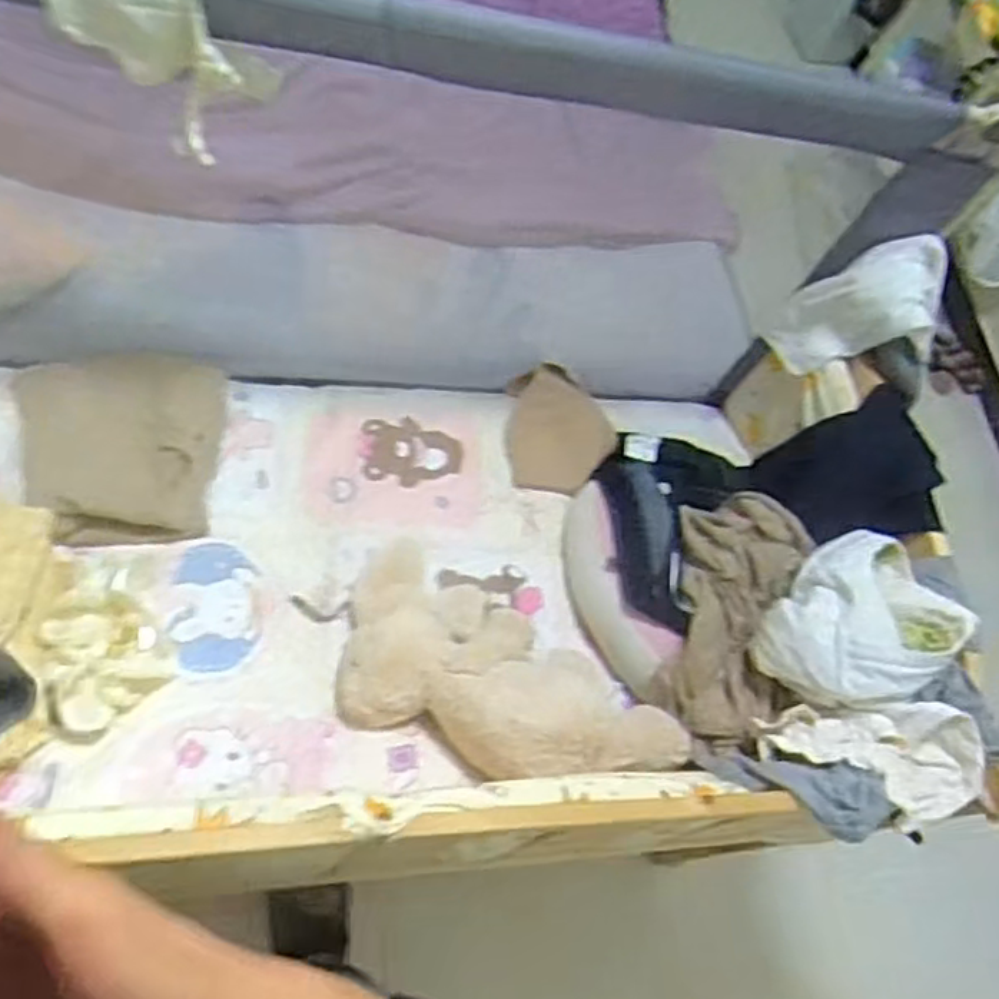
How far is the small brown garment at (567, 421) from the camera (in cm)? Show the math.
Edge pixels: (556, 365), (556, 493)
Actual span ≈ 16.6 cm
Span in pixels = 493 - 365 = 128 px
Focal length ≈ 930 px
Depth = focal length · actual span / span in pixels = 930 · 16.6 / 128 = 120.6 cm
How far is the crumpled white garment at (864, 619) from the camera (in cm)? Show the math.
Edge pixels: (904, 546), (787, 687)
Actual span ≈ 19.5 cm
Span in pixels = √((904 - 787)² + (687 - 546)²) = 183 px
Depth = focal length · actual span / span in pixels = 930 · 19.5 / 183 = 99.1 cm
